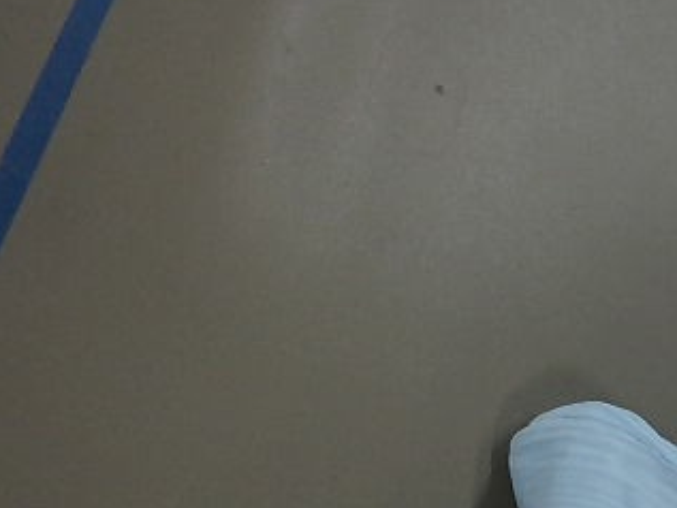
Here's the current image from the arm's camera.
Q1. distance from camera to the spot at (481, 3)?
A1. 38.7 centimeters

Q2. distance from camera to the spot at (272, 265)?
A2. 32.5 centimeters

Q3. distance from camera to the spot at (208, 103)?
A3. 32.9 centimeters

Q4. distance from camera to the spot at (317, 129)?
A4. 34.4 centimeters

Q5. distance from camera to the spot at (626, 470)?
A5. 34.8 centimeters

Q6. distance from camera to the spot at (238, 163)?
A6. 32.9 centimeters

